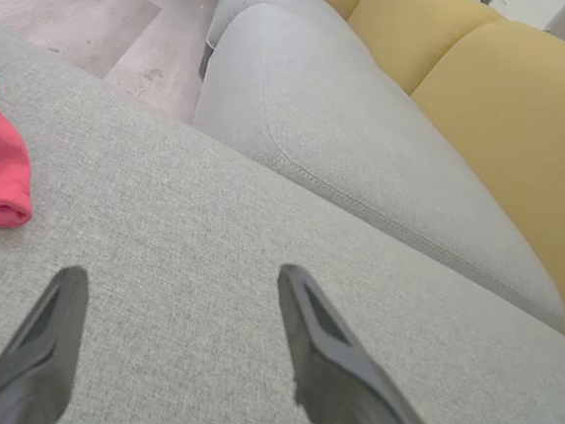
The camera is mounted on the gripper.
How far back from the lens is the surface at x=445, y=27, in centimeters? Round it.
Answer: approximately 172 cm
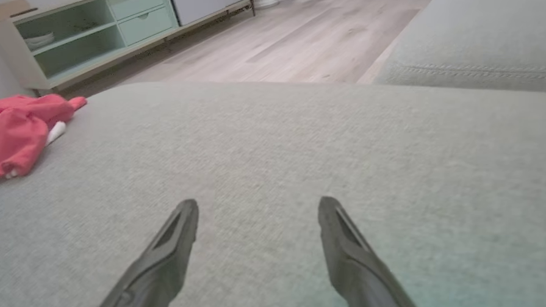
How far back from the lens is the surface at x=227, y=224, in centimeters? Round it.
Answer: approximately 15 cm
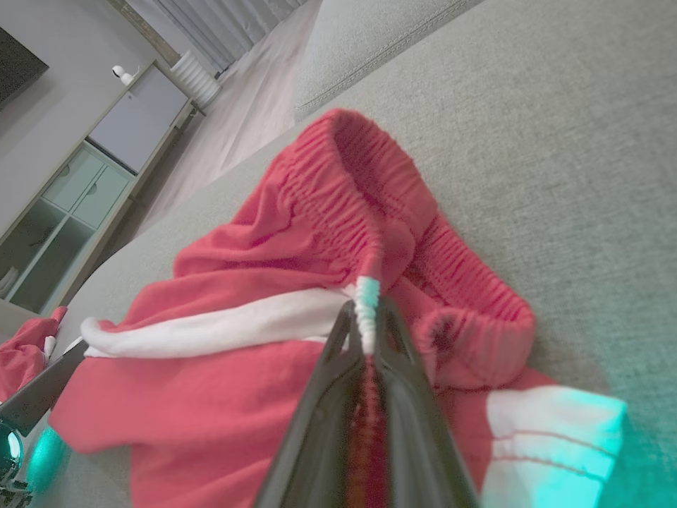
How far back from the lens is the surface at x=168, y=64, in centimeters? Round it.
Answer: approximately 297 cm
